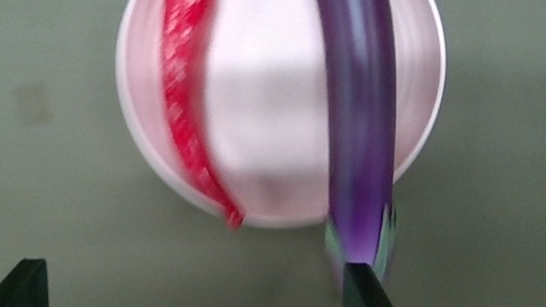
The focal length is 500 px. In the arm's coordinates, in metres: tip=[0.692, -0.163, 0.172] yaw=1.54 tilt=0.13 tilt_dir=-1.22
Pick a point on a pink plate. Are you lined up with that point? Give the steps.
Pink plate: at (264, 91)
Going straight down, the gripper lands at: (244, 142)
Offset right in the picture ≈ 0.013 m
Offset up in the picture ≈ 0.033 m
Picture right, in the arm's axes = (cos(yaw), sin(yaw)) = (cos(1.54), sin(1.54)) = (0.031, 1.000)
Picture up, in the arm's axes = (-sin(yaw), cos(yaw)) = (-1.000, 0.031)
Move = offset right × picture right + offset up × picture up = 0.013 × (0.031, 1.000) + 0.033 × (-1.000, 0.031) = (-0.033, 0.014) m
Goal = tip + move = (0.692, -0.163) + (-0.033, 0.014) = (0.659, -0.149) m
Length of the move = √((-0.033)² + 0.014²) = 0.036 m
Lined up (within 0.02 m)? 0.036 ≥ 0.02, so no
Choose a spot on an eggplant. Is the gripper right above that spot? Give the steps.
Eggplant: at (355, 78)
Going straight down, the gripper lands at: (244, 142)
Offset right in the picture ≈ 0.064 m
Offset up in the picture ≈ 0.049 m
Picture right, in the arm's axes = (cos(yaw), sin(yaw)) = (cos(1.54), sin(1.54)) = (0.031, 1.000)
Picture up, in the arm's axes = (-sin(yaw), cos(yaw)) = (-1.000, 0.031)
Move = offset right × picture right + offset up × picture up = 0.064 × (0.031, 1.000) + 0.049 × (-1.000, 0.031) = (-0.047, 0.066) m
Goal = tip + move = (0.692, -0.163) + (-0.047, 0.066) = (0.645, -0.097) m
Length of the move = √((-0.047)² + 0.066²) = 0.081 m
Lined up (within 0.02 m)? 0.081 ≥ 0.02, so no
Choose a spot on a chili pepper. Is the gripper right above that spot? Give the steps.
Chili pepper: at (188, 78)
Going straight down, the gripper lands at: (244, 142)
Offset right in the picture ≈ -0.032 m
Offset up in the picture ≈ 0.045 m
Picture right, in the arm's axes = (cos(yaw), sin(yaw)) = (cos(1.54), sin(1.54)) = (0.031, 1.000)
Picture up, in the arm's axes = (-sin(yaw), cos(yaw)) = (-1.000, 0.031)
Move = offset right × picture right + offset up × picture up = -0.032 × (0.031, 1.000) + 0.045 × (-1.000, 0.031) = (-0.046, -0.031) m
Goal = tip + move = (0.692, -0.163) + (-0.046, -0.031) = (0.646, -0.194) m
Length of the move = √((-0.046)² + (-0.031)²) = 0.055 m
Lined up (within 0.02 m)? 0.055 ≥ 0.02, so no
